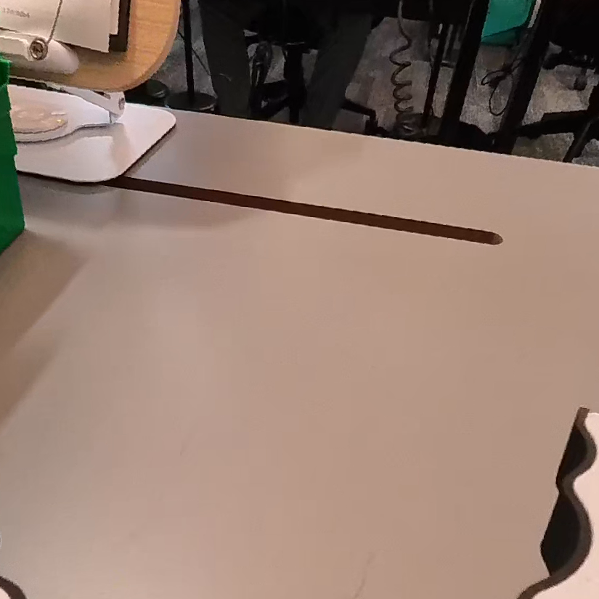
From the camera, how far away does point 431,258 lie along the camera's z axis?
44.3cm

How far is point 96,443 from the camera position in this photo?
0.27 m

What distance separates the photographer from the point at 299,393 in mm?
314

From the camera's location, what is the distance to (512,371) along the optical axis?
13.60 inches

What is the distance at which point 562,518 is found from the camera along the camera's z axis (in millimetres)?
93

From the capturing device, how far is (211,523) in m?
0.24

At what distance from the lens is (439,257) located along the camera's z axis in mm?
447

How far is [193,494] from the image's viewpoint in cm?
25.2
